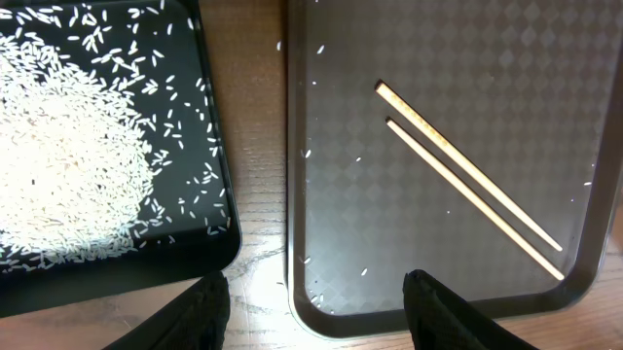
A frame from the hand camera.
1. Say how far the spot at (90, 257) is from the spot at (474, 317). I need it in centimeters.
25.4 centimeters
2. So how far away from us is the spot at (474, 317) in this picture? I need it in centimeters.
6.5 centimeters
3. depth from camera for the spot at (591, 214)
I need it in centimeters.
30.4 centimeters
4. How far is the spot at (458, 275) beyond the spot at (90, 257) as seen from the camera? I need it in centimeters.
6.7 centimeters
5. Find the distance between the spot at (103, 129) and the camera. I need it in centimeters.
21.0 centimeters
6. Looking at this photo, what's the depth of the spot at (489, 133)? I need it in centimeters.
26.7 centimeters
